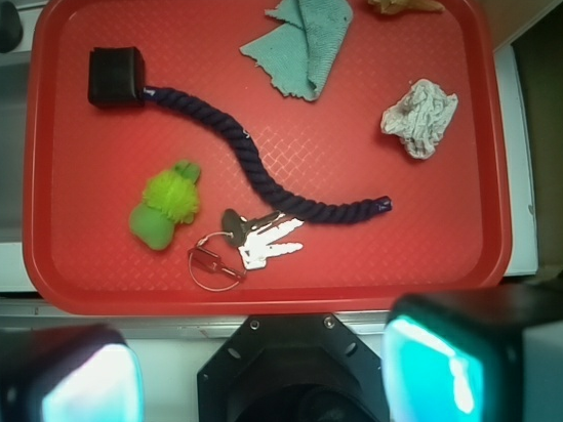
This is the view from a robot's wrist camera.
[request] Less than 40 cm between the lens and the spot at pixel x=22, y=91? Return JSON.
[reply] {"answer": true}
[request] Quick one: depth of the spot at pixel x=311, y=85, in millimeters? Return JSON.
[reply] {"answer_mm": 294}
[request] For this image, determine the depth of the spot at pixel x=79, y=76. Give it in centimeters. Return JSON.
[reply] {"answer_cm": 28.7}
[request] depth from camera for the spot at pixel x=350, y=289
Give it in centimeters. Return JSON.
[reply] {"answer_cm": 28.2}
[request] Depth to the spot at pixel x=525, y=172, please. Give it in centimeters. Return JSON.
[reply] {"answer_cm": 30.8}
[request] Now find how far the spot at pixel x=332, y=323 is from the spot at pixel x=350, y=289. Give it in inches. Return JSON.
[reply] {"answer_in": 1.3}
